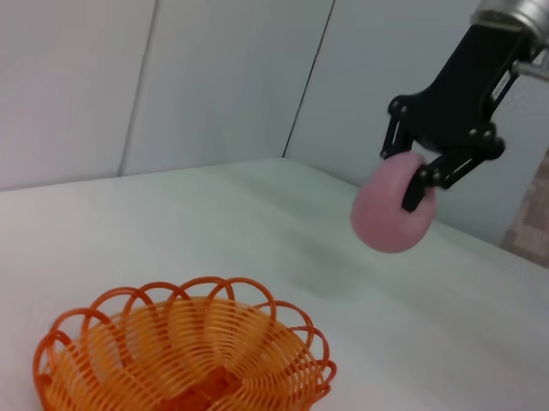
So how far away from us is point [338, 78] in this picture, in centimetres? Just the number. 88.8
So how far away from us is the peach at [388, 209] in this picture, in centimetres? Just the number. 38.1
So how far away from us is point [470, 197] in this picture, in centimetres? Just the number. 83.5
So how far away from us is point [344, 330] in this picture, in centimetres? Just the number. 42.6
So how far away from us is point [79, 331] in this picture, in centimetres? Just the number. 32.6
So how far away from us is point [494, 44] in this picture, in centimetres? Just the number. 36.1
